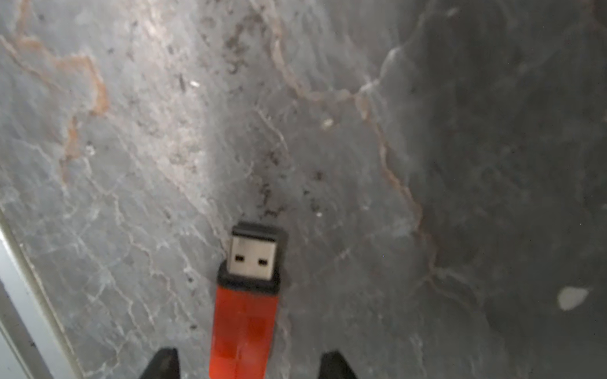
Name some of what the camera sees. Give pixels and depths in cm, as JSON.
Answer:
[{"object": "red USB drive", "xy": [247, 322], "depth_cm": 11.3}]

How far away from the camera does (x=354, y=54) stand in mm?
83

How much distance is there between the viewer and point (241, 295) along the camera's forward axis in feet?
0.354

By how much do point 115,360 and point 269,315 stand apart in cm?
6.3

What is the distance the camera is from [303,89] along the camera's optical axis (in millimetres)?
87

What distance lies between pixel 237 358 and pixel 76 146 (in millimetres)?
74

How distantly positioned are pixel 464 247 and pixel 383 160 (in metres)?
0.033

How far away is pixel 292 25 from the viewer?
80 millimetres

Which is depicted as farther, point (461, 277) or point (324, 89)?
point (461, 277)

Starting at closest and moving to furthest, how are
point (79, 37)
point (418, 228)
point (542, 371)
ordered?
point (79, 37) → point (418, 228) → point (542, 371)

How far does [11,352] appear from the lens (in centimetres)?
13.1

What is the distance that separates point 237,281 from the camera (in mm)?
108

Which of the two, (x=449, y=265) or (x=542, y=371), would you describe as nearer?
(x=449, y=265)

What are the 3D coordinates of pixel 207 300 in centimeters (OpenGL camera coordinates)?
(-3.0, -3.1, -11.9)

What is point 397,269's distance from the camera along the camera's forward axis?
11.3 centimetres

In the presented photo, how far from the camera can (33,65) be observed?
83mm

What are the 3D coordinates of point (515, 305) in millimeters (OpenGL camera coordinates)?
(57, -29, -119)

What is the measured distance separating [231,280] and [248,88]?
50mm
